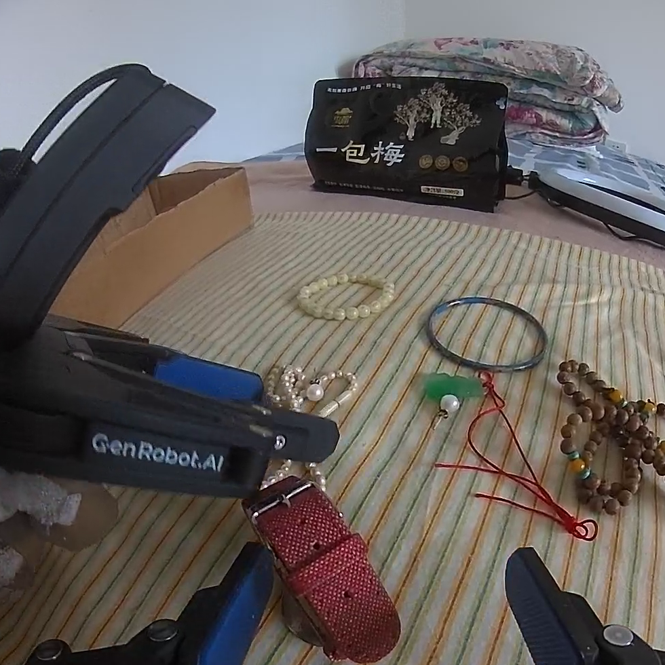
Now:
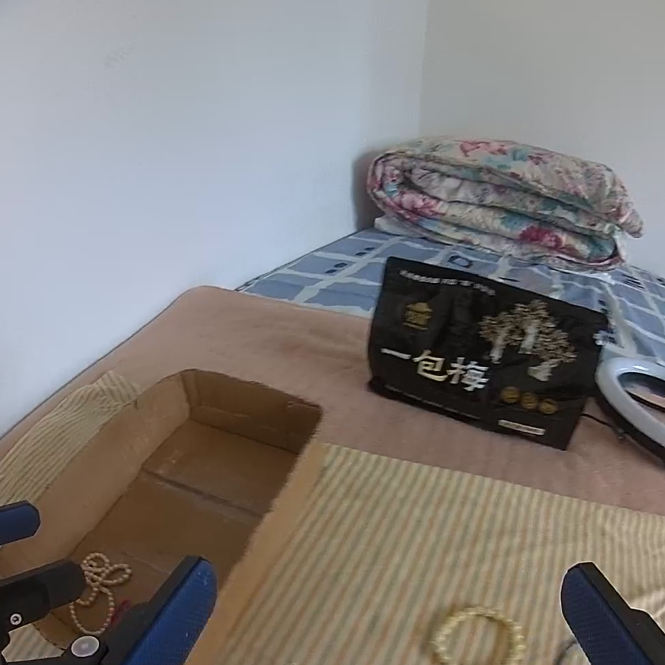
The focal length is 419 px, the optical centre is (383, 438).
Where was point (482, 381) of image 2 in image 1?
[400, 156]
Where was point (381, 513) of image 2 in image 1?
[288, 237]
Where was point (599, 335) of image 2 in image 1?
[499, 101]
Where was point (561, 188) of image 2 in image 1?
[533, 68]
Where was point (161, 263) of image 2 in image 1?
hidden
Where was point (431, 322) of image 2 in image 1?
[353, 120]
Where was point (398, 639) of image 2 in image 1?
[268, 297]
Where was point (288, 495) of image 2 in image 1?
[199, 210]
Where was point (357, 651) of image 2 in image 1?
[228, 307]
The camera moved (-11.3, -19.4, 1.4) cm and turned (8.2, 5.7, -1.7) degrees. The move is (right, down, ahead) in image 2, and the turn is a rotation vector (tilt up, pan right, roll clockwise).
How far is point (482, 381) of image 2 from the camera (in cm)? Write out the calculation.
Match in image 1: (400, 156)
Lens distortion: too large to triangulate
Depth by eye ≈ 40.9 cm
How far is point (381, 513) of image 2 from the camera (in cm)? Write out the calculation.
Match in image 1: (288, 237)
Lens distortion: too large to triangulate
Depth by eye ≈ 33.5 cm
